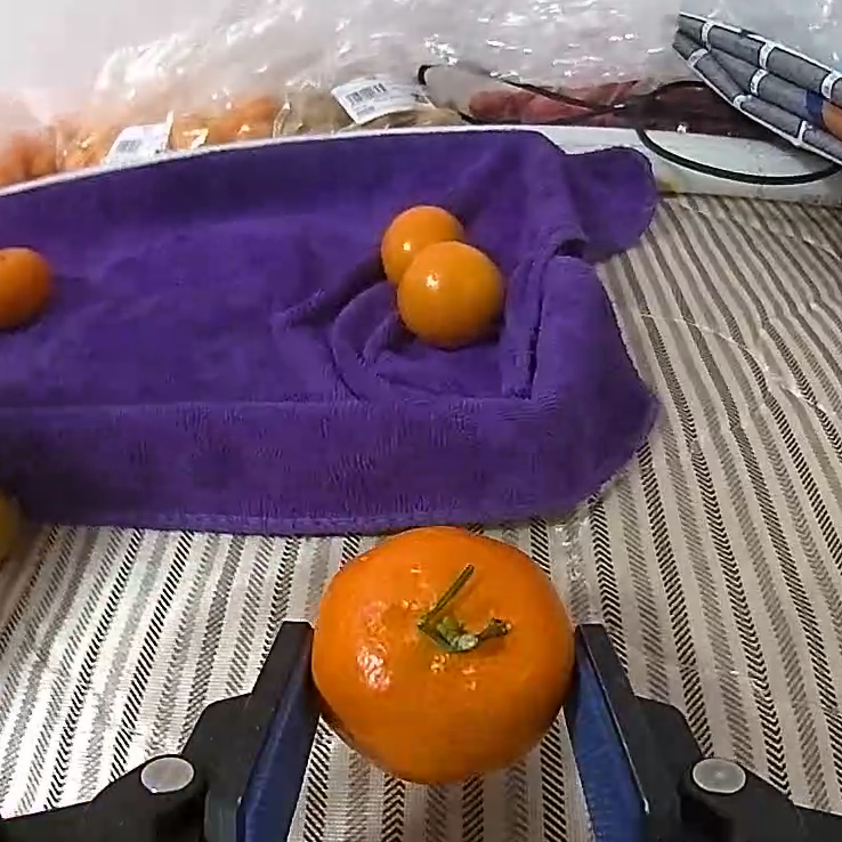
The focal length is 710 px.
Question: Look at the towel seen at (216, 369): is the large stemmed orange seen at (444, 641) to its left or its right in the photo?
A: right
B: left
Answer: A

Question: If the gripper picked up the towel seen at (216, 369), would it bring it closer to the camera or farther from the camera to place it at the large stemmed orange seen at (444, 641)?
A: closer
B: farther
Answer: A

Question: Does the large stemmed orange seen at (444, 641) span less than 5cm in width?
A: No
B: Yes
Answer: B

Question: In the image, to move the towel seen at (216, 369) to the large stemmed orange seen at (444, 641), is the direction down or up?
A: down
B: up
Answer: A

